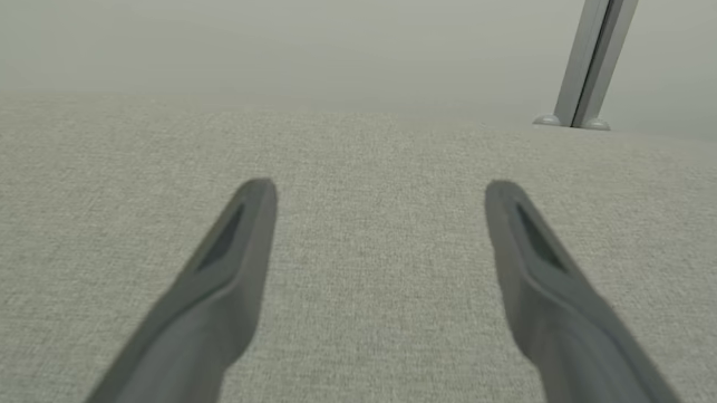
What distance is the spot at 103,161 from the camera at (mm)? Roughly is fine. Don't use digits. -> Three hundred fifty-six millimetres
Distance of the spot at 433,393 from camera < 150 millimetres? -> Nope
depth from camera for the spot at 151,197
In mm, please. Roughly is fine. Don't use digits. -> Three hundred twenty-three millimetres
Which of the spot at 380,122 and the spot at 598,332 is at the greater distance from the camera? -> The spot at 380,122
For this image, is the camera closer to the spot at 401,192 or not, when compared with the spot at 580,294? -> Nope
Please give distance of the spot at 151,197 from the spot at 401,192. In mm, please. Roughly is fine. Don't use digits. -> One hundred forty-six millimetres
